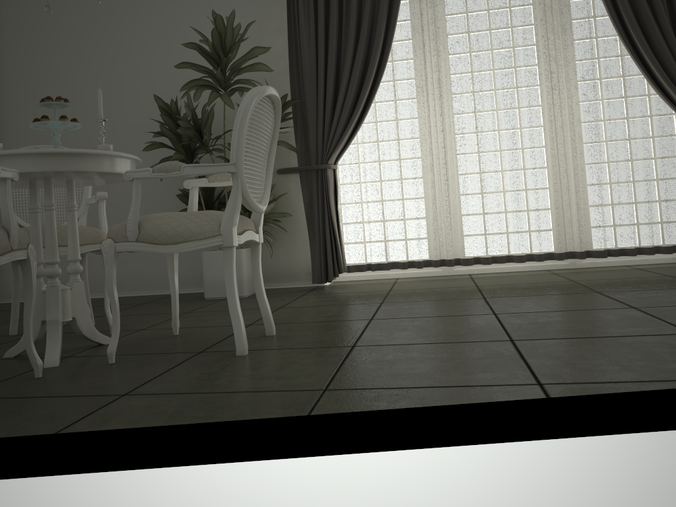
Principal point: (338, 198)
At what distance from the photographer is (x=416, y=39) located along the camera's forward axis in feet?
15.2

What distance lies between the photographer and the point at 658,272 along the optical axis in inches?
157

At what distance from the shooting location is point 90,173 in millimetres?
2375

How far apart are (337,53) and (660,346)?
3.39 m

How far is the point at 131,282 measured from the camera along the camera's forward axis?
5011 mm

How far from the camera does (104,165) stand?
92.5 inches

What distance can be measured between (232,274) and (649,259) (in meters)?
3.67

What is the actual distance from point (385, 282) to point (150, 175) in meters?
2.71

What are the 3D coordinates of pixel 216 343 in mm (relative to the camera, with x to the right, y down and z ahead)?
(-517, 619, 2485)

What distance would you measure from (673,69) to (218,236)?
3.52 m

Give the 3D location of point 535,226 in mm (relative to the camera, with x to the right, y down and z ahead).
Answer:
(1488, 208, 4387)

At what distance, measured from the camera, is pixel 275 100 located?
8.20ft

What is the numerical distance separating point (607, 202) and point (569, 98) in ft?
2.72

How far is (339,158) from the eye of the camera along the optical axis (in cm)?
451

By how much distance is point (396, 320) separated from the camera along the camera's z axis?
275cm

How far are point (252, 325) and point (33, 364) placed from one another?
1069 millimetres

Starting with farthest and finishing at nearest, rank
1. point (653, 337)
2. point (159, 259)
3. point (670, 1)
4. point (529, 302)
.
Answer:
point (159, 259)
point (670, 1)
point (529, 302)
point (653, 337)

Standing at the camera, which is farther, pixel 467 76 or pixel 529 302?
pixel 467 76

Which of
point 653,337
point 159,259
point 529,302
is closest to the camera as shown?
point 653,337

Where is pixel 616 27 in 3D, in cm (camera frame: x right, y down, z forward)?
(202, -124, 422)

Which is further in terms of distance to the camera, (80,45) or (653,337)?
(80,45)

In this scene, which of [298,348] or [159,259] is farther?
[159,259]

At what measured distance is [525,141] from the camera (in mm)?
4487
